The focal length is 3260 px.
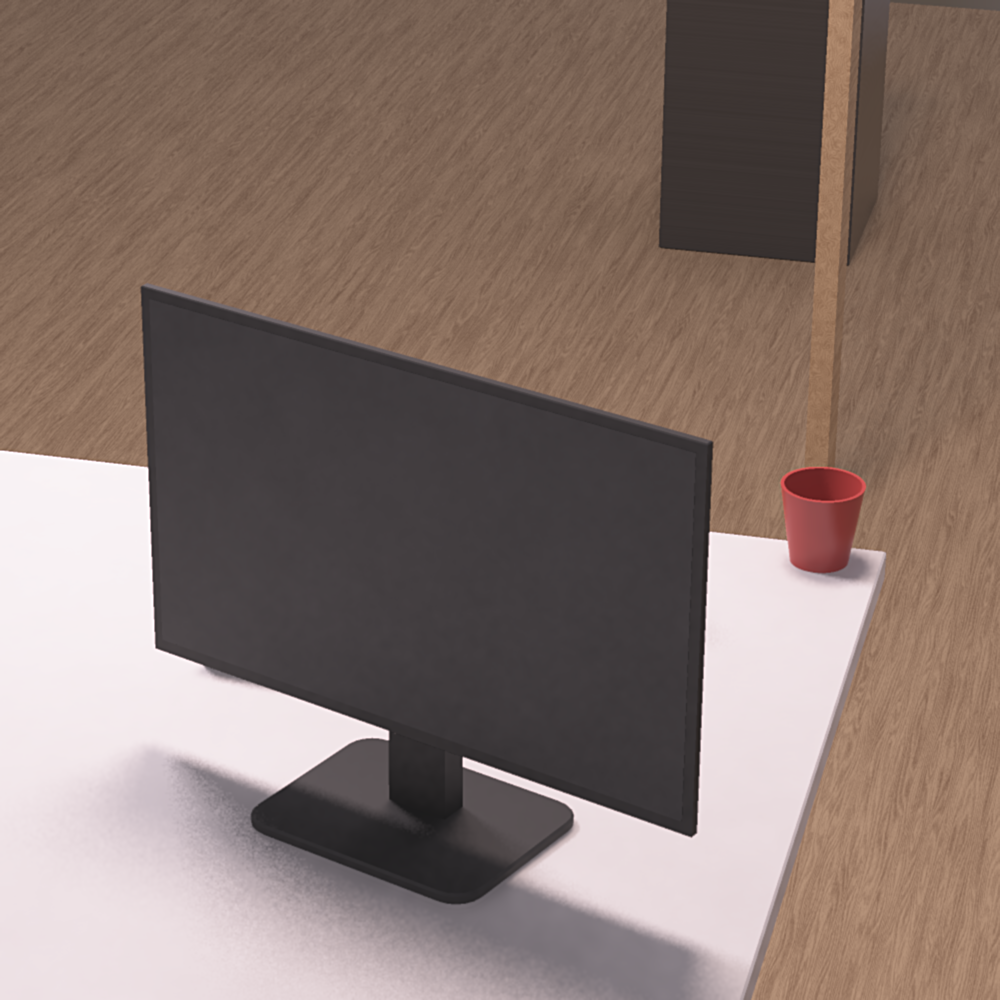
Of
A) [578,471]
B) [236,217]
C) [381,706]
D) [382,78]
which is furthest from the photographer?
[382,78]

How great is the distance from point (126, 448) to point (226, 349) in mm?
2554

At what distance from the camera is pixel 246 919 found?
8.089 feet

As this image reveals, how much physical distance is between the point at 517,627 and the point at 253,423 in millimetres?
271

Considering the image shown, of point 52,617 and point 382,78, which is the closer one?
point 52,617

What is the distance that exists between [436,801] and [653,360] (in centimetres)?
286.9

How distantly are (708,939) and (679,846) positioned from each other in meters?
0.135

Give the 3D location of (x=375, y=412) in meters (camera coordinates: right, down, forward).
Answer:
(-0.094, -0.066, 2.459)

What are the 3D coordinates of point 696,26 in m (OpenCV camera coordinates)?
(0.343, -0.825, 5.676)

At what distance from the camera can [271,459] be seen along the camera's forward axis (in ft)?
8.330

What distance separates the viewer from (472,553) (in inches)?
96.57

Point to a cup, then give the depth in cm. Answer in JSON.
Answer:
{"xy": [821, 516], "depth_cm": 297.4}

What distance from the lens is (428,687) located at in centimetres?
252.8

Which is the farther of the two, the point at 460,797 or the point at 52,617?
the point at 52,617

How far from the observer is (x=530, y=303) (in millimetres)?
5619

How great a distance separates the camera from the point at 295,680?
260.9cm

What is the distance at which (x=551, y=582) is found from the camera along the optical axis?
2.418 m

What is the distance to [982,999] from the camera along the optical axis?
3699mm
